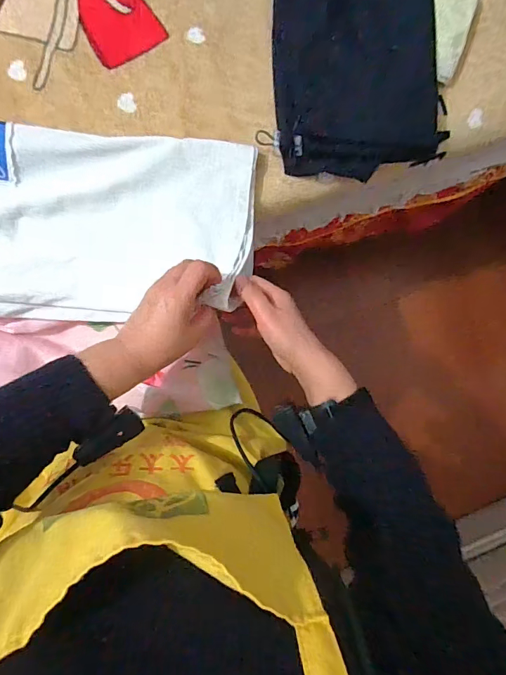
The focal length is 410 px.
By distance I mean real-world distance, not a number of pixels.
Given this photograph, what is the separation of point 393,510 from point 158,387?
0.989 feet

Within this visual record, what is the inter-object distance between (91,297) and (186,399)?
0.184 m

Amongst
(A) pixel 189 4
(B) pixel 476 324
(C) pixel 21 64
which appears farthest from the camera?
(B) pixel 476 324

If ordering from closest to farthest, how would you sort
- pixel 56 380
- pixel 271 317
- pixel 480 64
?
pixel 56 380, pixel 271 317, pixel 480 64

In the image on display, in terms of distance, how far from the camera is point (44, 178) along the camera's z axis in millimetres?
510

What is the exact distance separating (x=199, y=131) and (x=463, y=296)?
0.944 m

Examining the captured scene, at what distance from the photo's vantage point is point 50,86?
518 millimetres

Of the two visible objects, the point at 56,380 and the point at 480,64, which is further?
the point at 480,64

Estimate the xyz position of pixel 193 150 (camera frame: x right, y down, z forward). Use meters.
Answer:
(-0.077, -0.230, 0.528)

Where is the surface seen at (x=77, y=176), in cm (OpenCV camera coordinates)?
(-22.2, -19.9, 51.8)

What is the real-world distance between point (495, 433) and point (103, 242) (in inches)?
48.83

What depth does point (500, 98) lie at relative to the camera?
2.069 ft

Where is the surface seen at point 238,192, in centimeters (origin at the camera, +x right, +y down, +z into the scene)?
(-2.2, -18.3, 54.4)

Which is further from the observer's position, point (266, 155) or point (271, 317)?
point (266, 155)

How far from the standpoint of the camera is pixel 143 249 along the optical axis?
1.750 ft

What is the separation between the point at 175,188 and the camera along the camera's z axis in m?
0.528

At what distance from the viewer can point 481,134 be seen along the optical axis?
0.649 m

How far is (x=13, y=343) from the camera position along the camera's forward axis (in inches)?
21.15

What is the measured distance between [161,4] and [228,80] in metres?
0.124

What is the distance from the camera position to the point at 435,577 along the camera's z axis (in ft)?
1.050

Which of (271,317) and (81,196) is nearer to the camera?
(271,317)

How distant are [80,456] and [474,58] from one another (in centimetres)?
72.5

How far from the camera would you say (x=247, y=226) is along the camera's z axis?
531 mm
